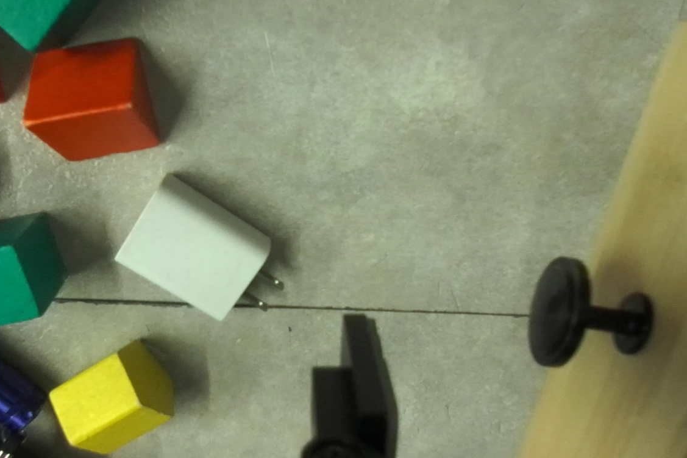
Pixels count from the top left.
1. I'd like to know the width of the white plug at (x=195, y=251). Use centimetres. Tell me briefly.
Width-wise, the white plug at (x=195, y=251) comes in at 5.2 centimetres.
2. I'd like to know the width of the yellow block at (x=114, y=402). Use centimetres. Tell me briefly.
Width-wise, the yellow block at (x=114, y=402) comes in at 5.2 centimetres.
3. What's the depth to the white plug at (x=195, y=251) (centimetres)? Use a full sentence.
The camera is separated from the white plug at (x=195, y=251) by 26.6 centimetres.
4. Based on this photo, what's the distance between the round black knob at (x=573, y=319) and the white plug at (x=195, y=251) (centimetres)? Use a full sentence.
The round black knob at (x=573, y=319) and the white plug at (x=195, y=251) sit about 15.0 centimetres from each other.
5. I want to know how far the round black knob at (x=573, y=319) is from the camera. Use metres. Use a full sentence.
The round black knob at (x=573, y=319) is at a depth of 0.170 metres.
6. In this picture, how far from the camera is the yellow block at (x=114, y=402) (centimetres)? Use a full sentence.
From the lens, the yellow block at (x=114, y=402) is about 28.5 centimetres away.
